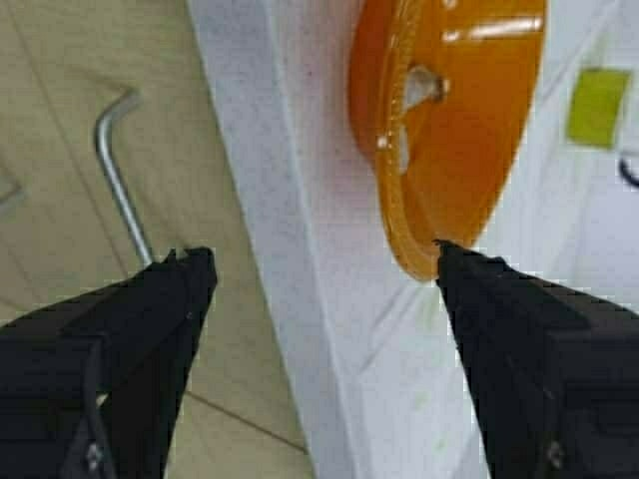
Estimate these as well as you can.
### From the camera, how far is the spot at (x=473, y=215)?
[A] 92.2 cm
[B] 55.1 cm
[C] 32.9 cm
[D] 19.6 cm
C

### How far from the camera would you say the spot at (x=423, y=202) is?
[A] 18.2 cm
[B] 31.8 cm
B

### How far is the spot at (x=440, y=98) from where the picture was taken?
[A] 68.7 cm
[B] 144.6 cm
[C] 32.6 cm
C

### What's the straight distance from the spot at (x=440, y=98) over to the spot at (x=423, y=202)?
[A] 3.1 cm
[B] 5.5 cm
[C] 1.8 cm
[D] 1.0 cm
B

